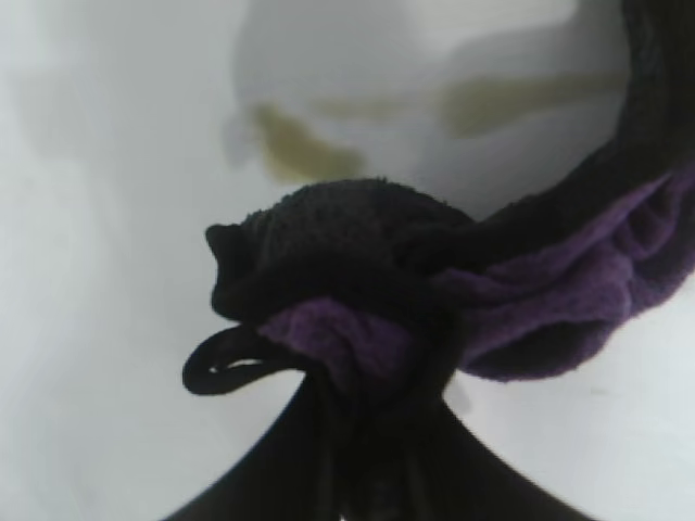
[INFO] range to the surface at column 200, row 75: 159 millimetres
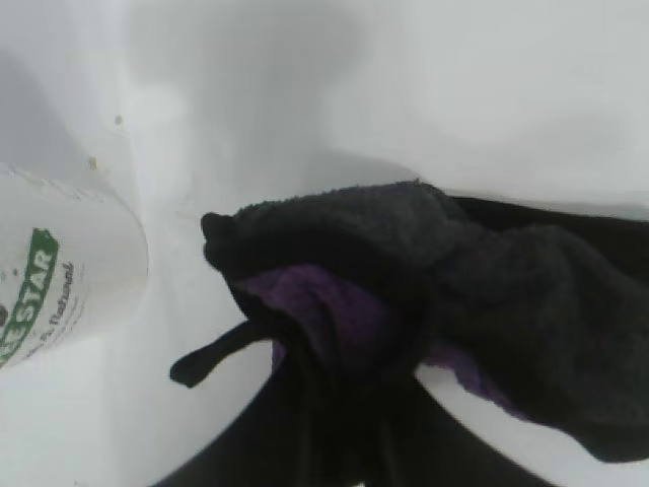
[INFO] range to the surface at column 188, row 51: 204 millimetres
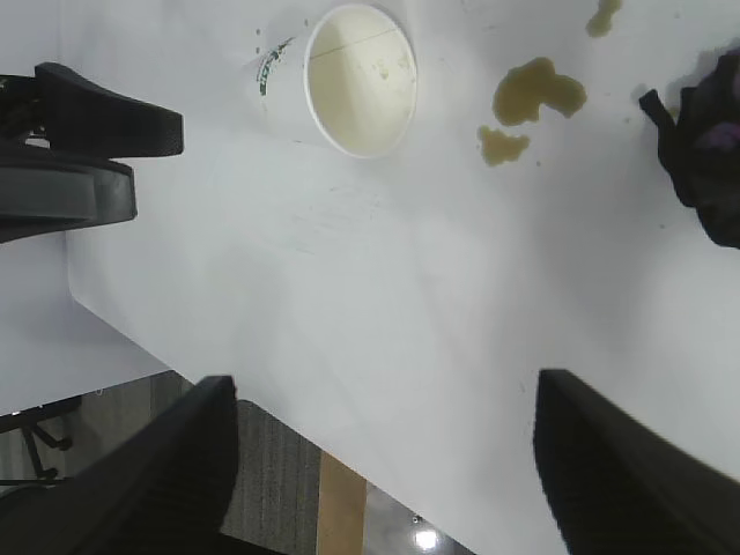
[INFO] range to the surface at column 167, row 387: 2324 millimetres
